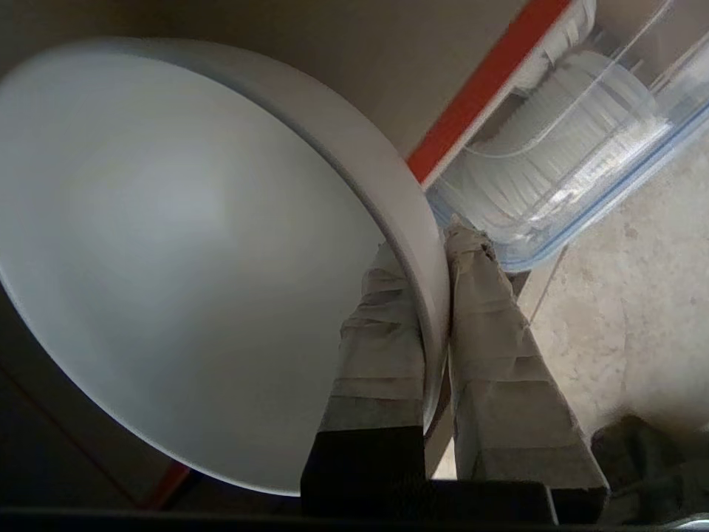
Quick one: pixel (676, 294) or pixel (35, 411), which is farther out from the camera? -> pixel (676, 294)
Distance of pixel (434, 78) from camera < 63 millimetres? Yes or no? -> no
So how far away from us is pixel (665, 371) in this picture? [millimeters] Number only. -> 598
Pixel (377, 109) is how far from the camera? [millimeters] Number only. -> 158
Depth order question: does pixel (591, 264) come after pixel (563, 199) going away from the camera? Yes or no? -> yes
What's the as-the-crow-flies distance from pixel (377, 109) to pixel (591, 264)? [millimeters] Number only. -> 534
